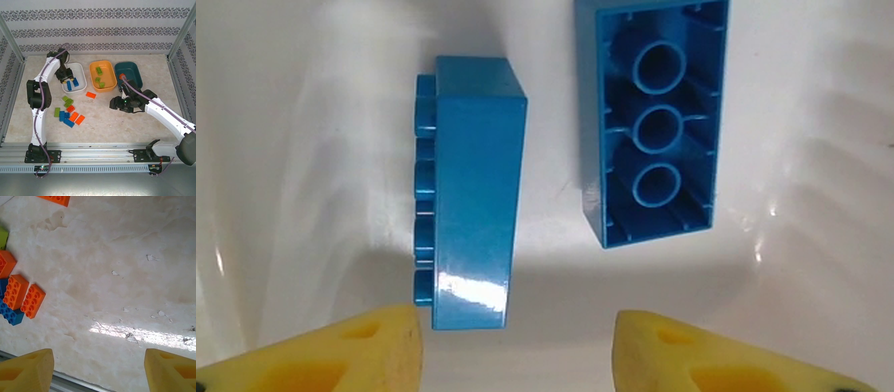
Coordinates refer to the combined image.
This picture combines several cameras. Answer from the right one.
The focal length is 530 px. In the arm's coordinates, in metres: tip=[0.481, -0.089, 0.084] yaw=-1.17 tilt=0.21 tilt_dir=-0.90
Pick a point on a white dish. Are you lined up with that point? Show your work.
White dish: pixel (218, 16)
Where the gripper would land: (494, 245)
Error right in the picture ≈ -0.061 m
Error up in the picture ≈ 0.046 m
Picture right, in the arm's axes = (cos(yaw), sin(yaw)) = (cos(-1.17), sin(-1.17)) = (0.390, -0.921)
Picture up, in the arm's axes = (-sin(yaw), cos(yaw)) = (0.921, 0.390)
Move = error right * picture right + error up * picture up = -0.061 * (0.390, -0.921) + 0.046 * (0.921, 0.390) = (0.019, 0.074) m
New position = tip + move = (0.481, -0.089) + (0.019, 0.074) = (0.500, -0.015) m
Length of the move = sqrt(0.019^2 + 0.074^2) = 0.076 m
Lined up (within 0.02 m)? 0.076 >= 0.02, so no
